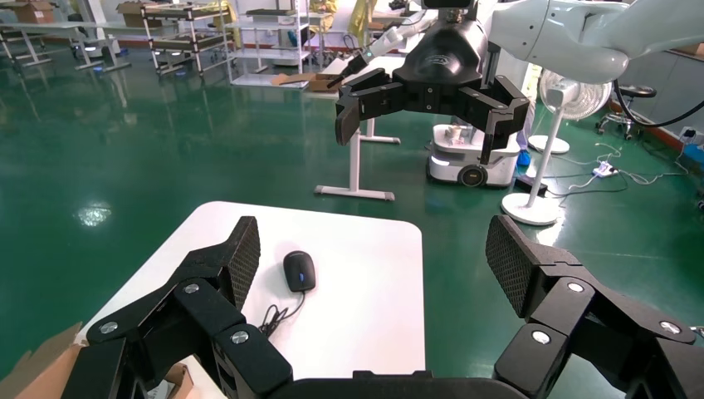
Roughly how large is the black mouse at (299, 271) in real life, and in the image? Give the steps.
Actual size ≈ 7.6 cm
Edges: (294, 251), (304, 291)
Size in pixels = √((304 - 294)² + (291 - 251)²) = 41 px
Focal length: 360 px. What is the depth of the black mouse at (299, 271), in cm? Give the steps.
Distance from the camera = focal length × actual size / size in pixels = 360 × 7.6 / 41 = 66.7 cm
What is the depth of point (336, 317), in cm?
60.1
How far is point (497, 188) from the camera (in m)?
1.945
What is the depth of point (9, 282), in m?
1.446
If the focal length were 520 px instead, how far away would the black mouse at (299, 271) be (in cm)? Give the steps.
Distance from the camera = focal length × actual size / size in pixels = 520 × 7.6 / 41 = 96.4 cm
